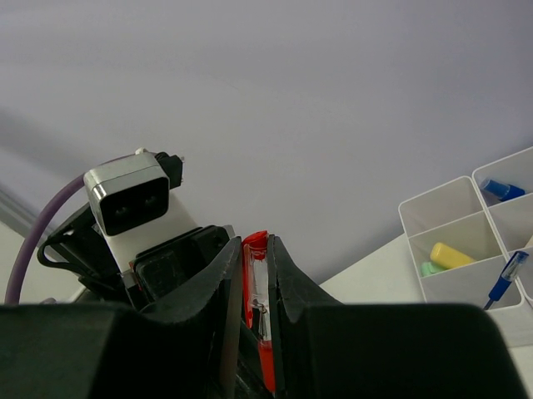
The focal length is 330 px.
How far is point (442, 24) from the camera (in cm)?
47.0
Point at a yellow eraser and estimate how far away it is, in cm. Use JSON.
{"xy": [451, 253], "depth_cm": 37.5}
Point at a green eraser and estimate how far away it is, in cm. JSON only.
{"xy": [429, 268], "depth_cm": 39.7}
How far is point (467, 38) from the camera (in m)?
0.476
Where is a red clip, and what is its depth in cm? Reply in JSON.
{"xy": [259, 250], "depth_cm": 14.4}
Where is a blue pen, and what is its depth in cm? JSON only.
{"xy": [505, 280], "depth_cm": 32.6}
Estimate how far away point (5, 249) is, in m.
0.644
